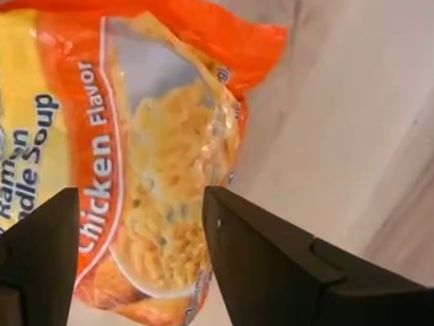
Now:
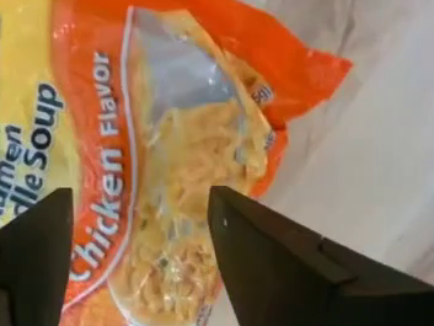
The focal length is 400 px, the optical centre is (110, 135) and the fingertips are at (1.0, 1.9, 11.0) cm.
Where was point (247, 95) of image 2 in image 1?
[211, 76]
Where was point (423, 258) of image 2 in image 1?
[403, 201]
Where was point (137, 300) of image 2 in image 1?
[138, 268]
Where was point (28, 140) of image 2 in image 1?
[32, 140]
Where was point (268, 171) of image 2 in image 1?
[241, 138]
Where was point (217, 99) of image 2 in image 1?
[185, 83]
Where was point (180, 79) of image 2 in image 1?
[151, 71]
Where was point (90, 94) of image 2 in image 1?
[81, 94]
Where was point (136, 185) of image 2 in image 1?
[125, 166]
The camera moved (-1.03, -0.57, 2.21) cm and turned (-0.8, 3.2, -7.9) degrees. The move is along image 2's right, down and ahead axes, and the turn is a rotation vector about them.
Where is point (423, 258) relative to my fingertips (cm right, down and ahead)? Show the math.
In image 1: (403, 201)
Lens distortion: small
Corrected for the turn = (403, 201) rotated by (0.8, -3.2, 7.9) degrees = (358, 229)
Parallax in x = 358 - 423 = -65 px
Pixels from centre = 358 - 110 = 248 px
Depth = (focal length * move right - pixels from centre * move ahead) / parallax = (400 * (-1.03) - 248 * 2.21) / (-65) = (-412 - 548.08) / (-65) = -960.08 / (-65) = 14.8 cm
Right of the camera: about 11.8 cm
Down from the camera: about 4.6 cm
From the fingertips = (right, down, depth) - fingertips = (11.8, 4.6, 14.8) - (1.0, 1.9, 11.0) = (10.8, 2.7, 3.8) cm
Between the fingers? no
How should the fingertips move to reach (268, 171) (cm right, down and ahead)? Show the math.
In image 1: (241, 138)
Lens distortion: small
Corrected for the turn = (241, 138) rotated by (0.8, -3.2, 7.9) degrees = (215, 149)
Parallax in x = 215 - 268 = -53 px
Pixels from centre = 215 - 110 = 105 px
Depth = (focal length * move right - pixels from centre * move ahead) / parallax = (400 * (-1.03) - 105 * 2.21) / (-53) = (-412 - 232.05) / (-53) = -644.05 / (-53) = 12.2 cm
Right of the camera = (x - centre x) * depth / focal length = (268 - 110) * 12.2 / 400 = 4.8 cm
Down from the camera = (y - centre y) * depth / focal length = (171 - 135) * 12.2 / 400 = 1.1 cm
From the fingertips = (right, down, depth) - fingertips = (4.8, 1.1, 12.2) - (1.0, 1.9, 11.0) = (3.8, -0.8, 1.2) cm
Between the fingers? maybe
